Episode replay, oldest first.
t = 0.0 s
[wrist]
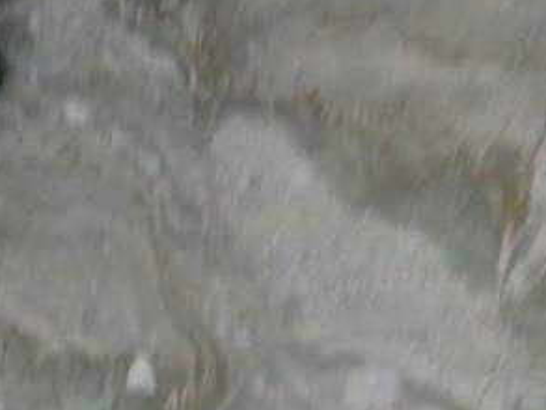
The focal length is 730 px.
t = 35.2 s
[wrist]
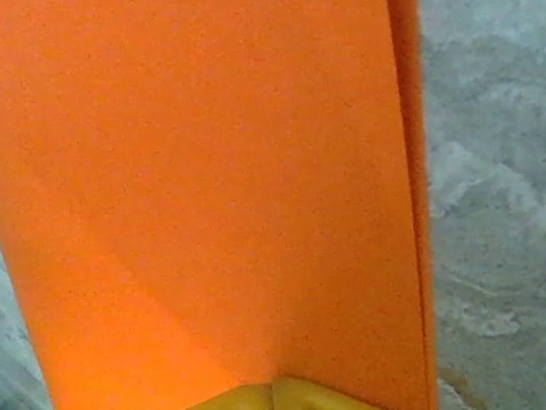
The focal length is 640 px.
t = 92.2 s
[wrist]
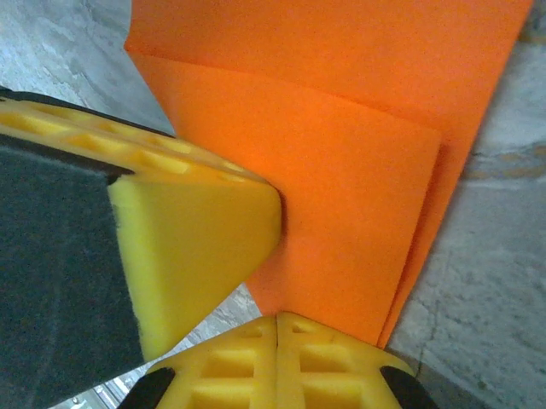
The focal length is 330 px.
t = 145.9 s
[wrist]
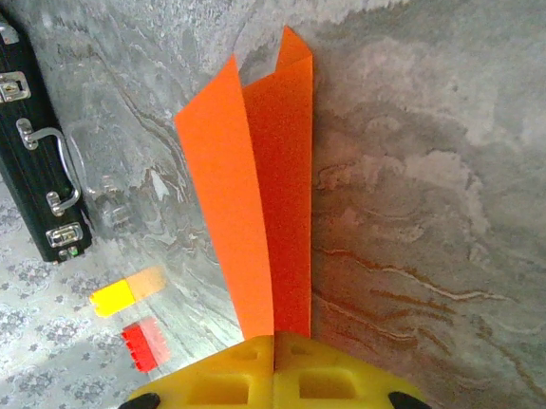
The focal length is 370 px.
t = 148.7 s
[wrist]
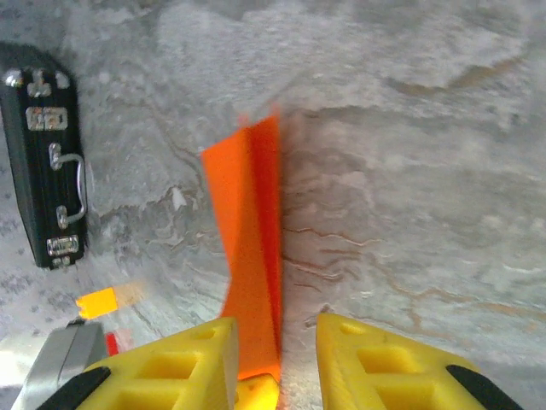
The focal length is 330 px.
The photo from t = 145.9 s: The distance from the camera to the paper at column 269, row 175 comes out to 10 cm.
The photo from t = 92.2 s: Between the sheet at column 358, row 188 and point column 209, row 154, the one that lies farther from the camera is point column 209, row 154.
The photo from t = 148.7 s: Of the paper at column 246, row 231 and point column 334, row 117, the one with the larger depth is the paper at column 246, row 231.
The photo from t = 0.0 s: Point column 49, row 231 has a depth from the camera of 44 cm.
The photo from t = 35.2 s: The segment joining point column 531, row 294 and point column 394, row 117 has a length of 2 cm.
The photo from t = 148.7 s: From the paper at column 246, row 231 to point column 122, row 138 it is 21 cm.
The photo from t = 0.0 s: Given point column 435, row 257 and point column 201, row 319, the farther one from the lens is point column 201, row 319.
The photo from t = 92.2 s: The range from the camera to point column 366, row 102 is 6 cm.
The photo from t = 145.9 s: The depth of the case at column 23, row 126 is 38 cm.
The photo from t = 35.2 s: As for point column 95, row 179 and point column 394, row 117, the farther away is point column 95, row 179.
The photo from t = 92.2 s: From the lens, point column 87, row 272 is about 5 cm away.
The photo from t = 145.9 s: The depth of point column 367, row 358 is 11 cm.
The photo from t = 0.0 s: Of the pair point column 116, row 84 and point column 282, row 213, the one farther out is point column 116, row 84.
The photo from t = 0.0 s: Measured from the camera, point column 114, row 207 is 40 cm away.
